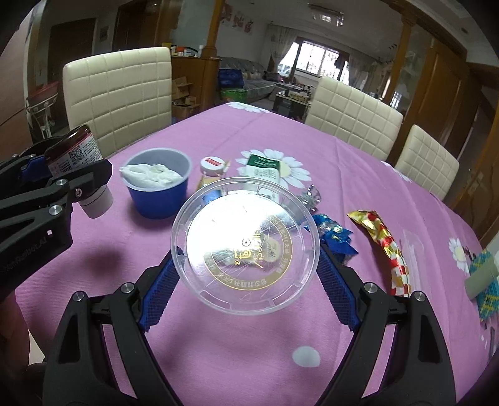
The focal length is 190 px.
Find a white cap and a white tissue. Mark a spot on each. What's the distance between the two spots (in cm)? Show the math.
White cap: at (212, 165), depth ≈ 28.8 cm
White tissue: at (144, 175), depth ≈ 18.7 cm
Offset in the image plane ≈ 6.3 cm
Depth offset = 28.8 − 18.7 = 10.1 cm
Straight-line distance = √(offset in the image plane² + depth offset²) = √(6.3² + 10.1²) = 11.9 cm
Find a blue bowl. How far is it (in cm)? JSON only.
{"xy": [153, 203], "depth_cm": 18.6}
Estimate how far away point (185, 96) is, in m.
2.035
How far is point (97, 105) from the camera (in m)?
0.352
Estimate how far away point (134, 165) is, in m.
0.191
